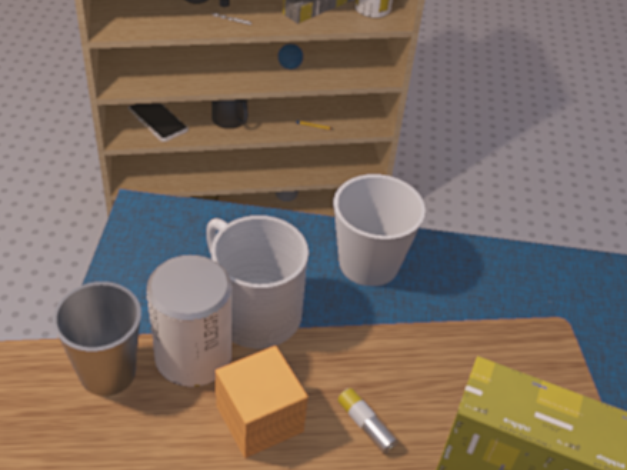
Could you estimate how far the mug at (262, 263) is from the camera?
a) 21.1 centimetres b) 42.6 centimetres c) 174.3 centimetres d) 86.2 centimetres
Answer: d
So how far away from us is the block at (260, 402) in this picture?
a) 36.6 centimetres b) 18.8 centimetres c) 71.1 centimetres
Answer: c
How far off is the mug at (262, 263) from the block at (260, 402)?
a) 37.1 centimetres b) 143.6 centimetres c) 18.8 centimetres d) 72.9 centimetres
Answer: c
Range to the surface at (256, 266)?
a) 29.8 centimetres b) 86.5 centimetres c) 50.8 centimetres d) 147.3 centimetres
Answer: b
